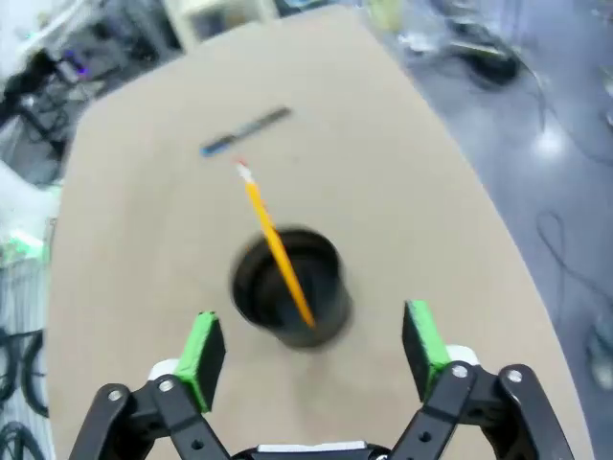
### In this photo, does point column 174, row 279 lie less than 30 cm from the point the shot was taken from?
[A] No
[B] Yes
A

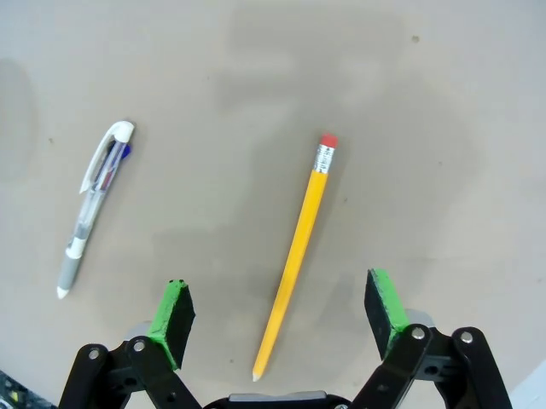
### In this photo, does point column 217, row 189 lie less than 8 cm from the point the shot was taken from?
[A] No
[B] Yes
A

